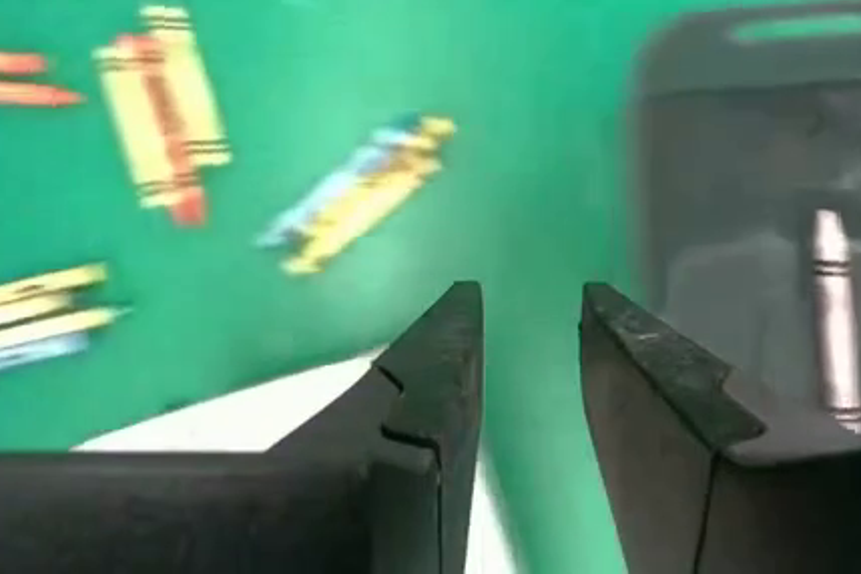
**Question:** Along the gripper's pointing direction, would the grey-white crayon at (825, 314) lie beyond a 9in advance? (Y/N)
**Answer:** N

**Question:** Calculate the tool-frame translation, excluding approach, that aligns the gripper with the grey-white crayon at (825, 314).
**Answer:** right 13.5cm and down 8.3cm

